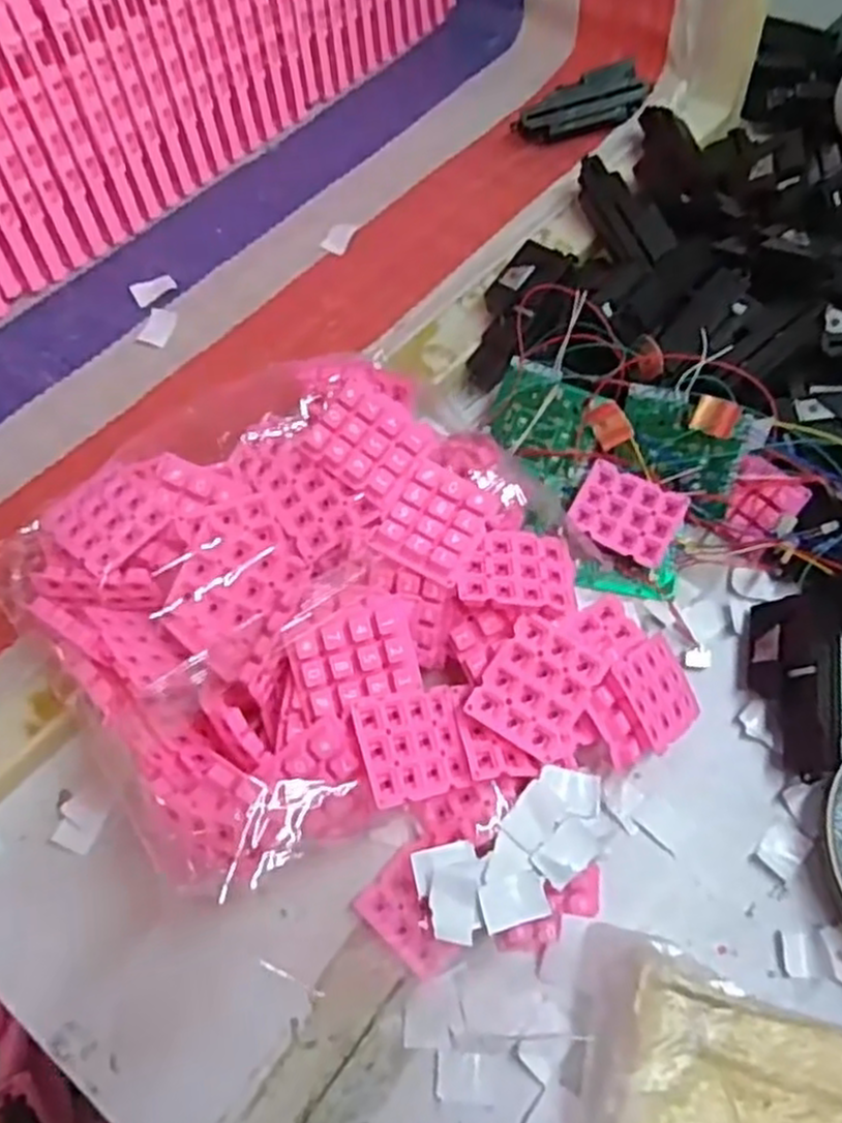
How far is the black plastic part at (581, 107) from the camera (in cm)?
59.9
